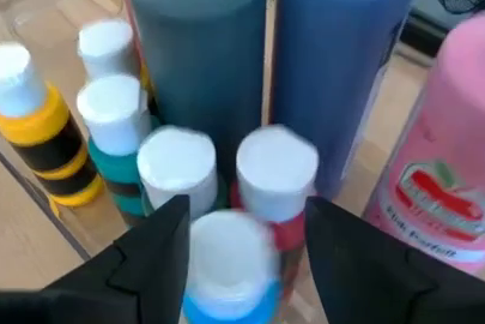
The purple bottle at pixel (x=341, y=18) left of the gripper? Return a boolean. Answer: False
how far to strafe and how far to raise or lower to aim at the small blue white-capped paint bottle at pixel (x=225, y=275)
[m] Just the number. Count right and up as positive. Answer: (-0.007, -0.021)
How far must the jaws travel forward to reach the level of the purple bottle at pixel (x=341, y=18) in m? Just the number. Answer: 0.042
What's the z-distance of the small blue white-capped paint bottle at pixel (x=225, y=275) from the camera in m? Just the number. Answer: 0.116
Tell me whether the purple bottle at pixel (x=341, y=18) is above or below the gripper axis in the wrist view, and how far. [m] Just the number. Count up as positive. Answer: +0.050
